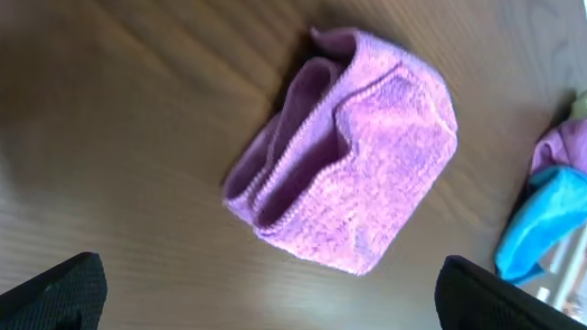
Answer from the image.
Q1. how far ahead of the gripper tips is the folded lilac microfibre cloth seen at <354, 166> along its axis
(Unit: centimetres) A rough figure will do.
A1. 8 cm

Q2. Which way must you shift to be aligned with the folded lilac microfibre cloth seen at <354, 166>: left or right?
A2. right

